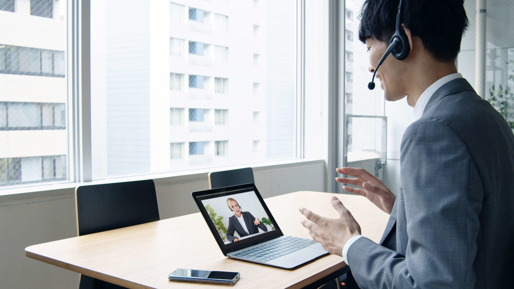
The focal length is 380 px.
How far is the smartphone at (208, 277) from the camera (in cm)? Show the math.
Opposite edges: (170, 273), (238, 278)
True size across the view ≈ 18.7 cm
Size in the image = sqrt((238 - 170)^2 + (278 - 273)^2) = 68 px
Distance = focal length * true size / size in the image = 380 * 18.7 / 68 = 104.5 cm
